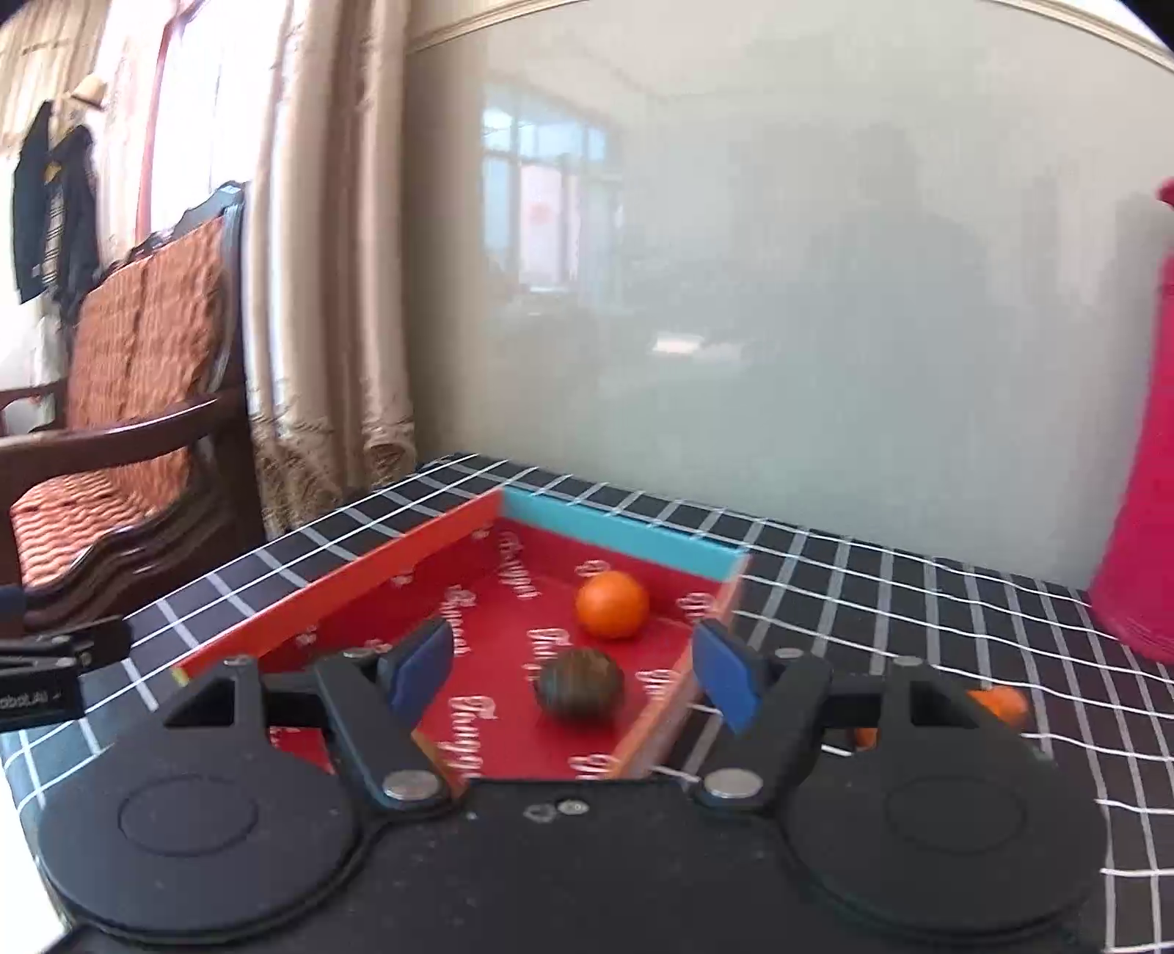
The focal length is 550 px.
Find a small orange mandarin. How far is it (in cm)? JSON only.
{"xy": [609, 604], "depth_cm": 28.2}
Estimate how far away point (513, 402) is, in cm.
59.1
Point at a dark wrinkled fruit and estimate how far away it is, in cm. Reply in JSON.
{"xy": [580, 684], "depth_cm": 22.5}
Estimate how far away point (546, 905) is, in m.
0.040
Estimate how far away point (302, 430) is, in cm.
55.4
